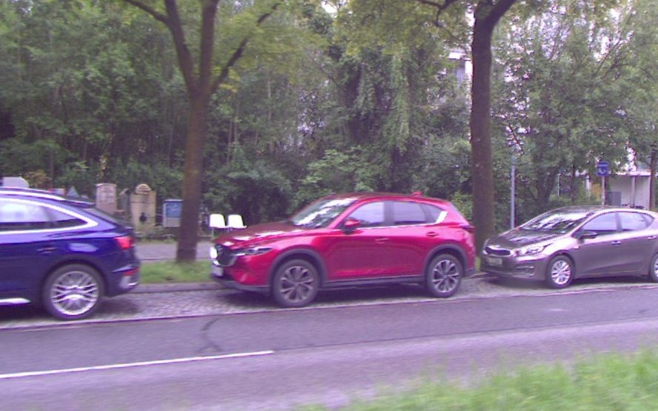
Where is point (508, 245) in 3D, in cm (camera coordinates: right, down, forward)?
(331, 70, 1324)

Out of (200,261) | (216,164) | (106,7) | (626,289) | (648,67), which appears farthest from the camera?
(216,164)

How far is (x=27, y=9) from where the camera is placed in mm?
27712

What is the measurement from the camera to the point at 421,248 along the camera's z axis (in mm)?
12037

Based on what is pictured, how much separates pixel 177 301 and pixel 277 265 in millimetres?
1545

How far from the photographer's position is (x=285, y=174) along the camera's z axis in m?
28.0

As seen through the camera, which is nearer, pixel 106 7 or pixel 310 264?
pixel 310 264

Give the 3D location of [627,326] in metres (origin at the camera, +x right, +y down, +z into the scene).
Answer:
(3.43, 1.34, 8.21)

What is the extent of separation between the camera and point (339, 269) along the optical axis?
11.3 meters

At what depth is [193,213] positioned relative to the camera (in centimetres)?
1364

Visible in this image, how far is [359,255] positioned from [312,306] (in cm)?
161

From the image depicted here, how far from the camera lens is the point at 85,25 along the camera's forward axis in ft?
88.5

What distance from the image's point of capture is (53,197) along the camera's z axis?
981cm

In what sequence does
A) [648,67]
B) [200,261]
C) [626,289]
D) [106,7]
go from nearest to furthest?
[626,289], [200,261], [648,67], [106,7]

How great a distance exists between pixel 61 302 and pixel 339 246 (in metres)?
3.99

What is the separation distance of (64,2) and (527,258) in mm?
19768

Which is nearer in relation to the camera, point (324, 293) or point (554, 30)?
point (324, 293)

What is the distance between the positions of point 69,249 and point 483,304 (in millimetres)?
5653

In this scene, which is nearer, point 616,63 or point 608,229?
point 608,229

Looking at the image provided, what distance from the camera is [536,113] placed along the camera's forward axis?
1013 inches

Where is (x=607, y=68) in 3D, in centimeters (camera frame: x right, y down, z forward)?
(1031, -486, 2624)

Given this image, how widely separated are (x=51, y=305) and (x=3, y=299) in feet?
2.68

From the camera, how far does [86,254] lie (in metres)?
10.1
